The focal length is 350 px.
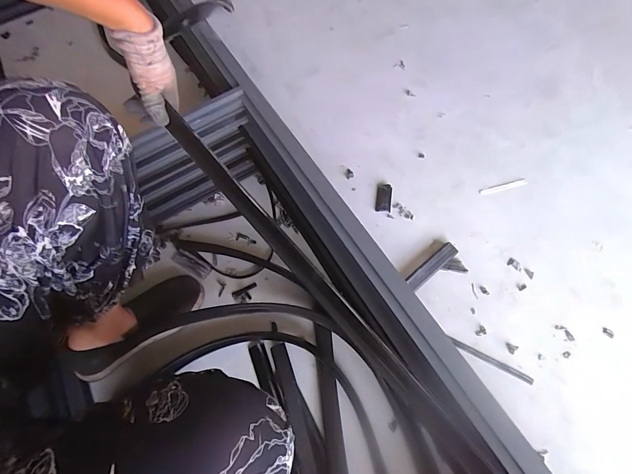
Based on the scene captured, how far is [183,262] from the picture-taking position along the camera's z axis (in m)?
0.758

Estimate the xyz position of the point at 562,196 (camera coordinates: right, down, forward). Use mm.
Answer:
(542, -89, 778)

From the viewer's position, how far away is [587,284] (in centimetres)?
69.6

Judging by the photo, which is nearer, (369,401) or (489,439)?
(489,439)

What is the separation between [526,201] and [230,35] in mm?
974

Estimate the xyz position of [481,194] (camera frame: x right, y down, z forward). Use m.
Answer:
(0.372, -0.095, 0.792)

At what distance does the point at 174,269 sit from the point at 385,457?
1.824 feet

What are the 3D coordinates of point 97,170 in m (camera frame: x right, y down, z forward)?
(-0.209, -0.064, 0.337)

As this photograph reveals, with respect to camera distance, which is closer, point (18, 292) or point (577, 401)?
point (18, 292)

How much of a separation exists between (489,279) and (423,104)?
0.469 meters

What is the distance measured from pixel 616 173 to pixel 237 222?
0.849 meters

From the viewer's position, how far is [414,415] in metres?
0.605

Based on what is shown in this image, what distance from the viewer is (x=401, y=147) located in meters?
0.852

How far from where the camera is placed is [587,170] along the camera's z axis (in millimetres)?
794

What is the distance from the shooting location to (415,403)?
1.982ft

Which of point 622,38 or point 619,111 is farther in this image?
point 622,38

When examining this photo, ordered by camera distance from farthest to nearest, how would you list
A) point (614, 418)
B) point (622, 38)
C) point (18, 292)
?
1. point (622, 38)
2. point (614, 418)
3. point (18, 292)

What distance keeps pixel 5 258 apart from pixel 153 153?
1.228 feet

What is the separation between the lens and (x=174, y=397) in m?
0.267

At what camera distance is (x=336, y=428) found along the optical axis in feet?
2.022

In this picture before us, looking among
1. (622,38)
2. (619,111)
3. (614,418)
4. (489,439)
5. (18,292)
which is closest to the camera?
(18,292)

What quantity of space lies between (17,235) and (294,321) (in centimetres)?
46.4

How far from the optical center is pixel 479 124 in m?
0.863
